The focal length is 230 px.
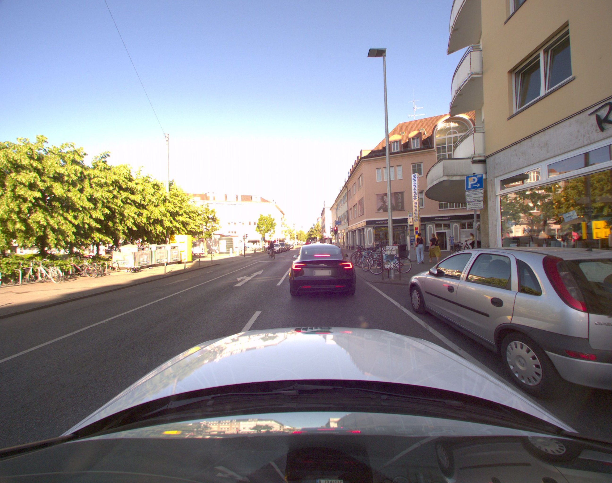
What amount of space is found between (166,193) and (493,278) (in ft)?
68.2

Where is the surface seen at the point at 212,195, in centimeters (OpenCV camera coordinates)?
(-3357, -1506, 7872)

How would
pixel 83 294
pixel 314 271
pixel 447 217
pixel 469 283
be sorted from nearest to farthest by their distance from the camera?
pixel 469 283 < pixel 314 271 < pixel 83 294 < pixel 447 217

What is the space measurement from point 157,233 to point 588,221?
23.1m

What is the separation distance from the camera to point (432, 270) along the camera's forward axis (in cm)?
403

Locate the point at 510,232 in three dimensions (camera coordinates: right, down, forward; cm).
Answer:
(708, -27, 810)

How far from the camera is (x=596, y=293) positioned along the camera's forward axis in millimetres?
2003

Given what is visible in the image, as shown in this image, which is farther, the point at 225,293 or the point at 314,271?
the point at 225,293

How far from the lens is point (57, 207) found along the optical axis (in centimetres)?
1118

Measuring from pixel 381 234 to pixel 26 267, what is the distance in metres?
30.5

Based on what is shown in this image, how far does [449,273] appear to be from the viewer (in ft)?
12.2

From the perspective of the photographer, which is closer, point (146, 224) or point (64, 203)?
point (64, 203)

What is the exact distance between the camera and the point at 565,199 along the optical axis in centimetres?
1093

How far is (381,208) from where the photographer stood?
2669 cm

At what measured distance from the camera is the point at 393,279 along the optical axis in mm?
8518

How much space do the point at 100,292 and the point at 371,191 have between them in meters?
25.1

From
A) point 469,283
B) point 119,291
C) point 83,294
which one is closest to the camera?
point 469,283

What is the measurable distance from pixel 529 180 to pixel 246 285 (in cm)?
1080

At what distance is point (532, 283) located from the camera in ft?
7.56

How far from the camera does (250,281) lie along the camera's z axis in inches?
352

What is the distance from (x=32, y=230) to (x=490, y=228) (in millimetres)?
19148

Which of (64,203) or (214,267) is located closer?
(64,203)

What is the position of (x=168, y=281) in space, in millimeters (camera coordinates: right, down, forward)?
(-6536, 1888, 10567)
